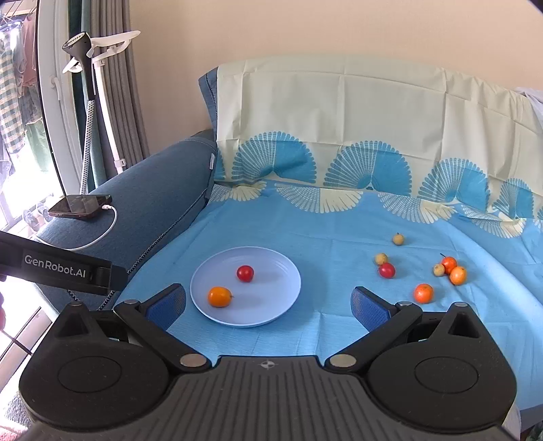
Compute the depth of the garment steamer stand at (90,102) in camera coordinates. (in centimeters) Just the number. 63.4
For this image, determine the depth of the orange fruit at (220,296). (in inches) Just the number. 15.9
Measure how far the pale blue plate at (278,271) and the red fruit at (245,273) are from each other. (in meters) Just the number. 0.065
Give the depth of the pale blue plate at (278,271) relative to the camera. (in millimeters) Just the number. 481
